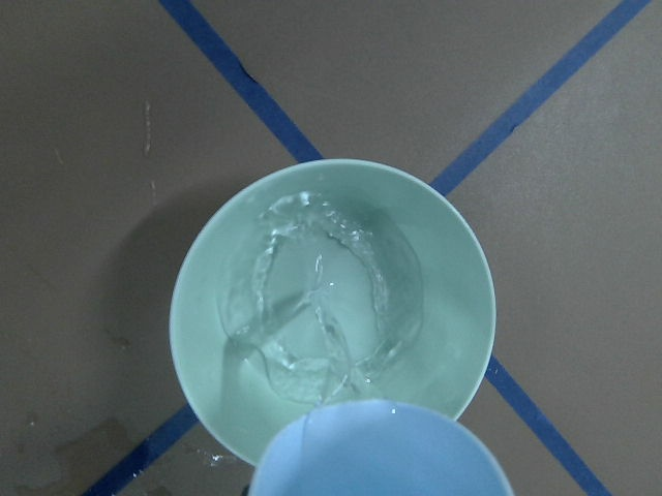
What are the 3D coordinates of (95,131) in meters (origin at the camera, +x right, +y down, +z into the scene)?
(-0.097, -0.047, 0.196)

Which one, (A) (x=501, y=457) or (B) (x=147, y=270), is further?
(A) (x=501, y=457)

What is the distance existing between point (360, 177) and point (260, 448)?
109 mm

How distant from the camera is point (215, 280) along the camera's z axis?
0.626 ft

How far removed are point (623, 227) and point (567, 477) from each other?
0.131m

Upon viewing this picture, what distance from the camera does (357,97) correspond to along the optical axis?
0.212 meters

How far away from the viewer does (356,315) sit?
0.214 meters

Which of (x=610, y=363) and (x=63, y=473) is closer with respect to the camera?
(x=63, y=473)

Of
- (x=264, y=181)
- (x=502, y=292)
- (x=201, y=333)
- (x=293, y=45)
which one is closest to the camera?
(x=264, y=181)

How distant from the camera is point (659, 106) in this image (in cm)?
23.6

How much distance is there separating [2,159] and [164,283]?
0.264ft

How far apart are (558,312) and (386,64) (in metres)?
0.146

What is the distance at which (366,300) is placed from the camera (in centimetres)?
21.4

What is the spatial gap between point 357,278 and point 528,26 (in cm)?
14.2

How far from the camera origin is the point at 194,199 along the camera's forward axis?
0.669ft

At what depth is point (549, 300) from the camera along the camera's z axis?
23.5cm

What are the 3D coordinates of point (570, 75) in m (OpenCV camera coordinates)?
(0.114, -0.081, 0.227)

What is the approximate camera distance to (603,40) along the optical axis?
0.749ft

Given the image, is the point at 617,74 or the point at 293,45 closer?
the point at 293,45

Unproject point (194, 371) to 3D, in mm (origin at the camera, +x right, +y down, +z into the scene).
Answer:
(-50, 46, 175)

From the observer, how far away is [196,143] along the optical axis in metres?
0.202

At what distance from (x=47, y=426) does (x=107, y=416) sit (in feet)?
0.080

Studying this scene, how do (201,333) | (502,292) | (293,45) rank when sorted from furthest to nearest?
1. (502,292)
2. (293,45)
3. (201,333)
